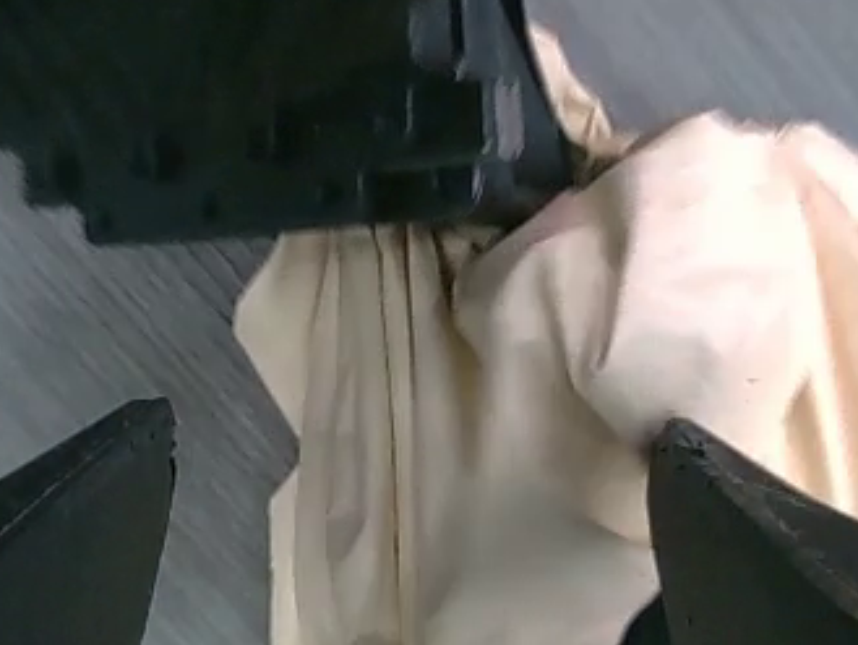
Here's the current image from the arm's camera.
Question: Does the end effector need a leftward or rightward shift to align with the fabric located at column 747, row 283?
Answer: Right

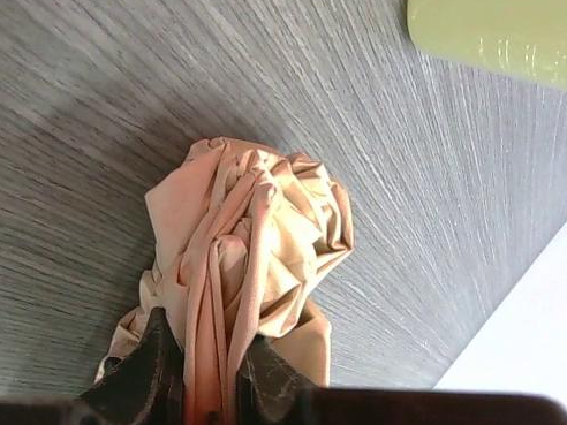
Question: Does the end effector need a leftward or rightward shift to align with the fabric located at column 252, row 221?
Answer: Right

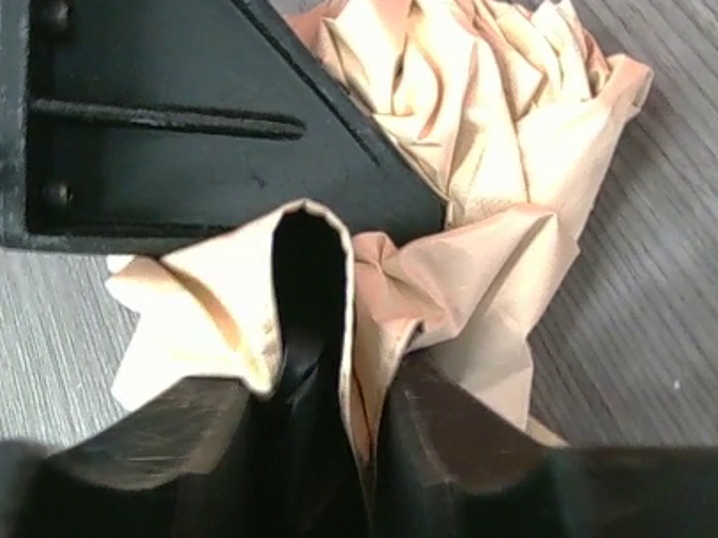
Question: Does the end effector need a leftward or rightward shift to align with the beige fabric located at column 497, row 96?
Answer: Right

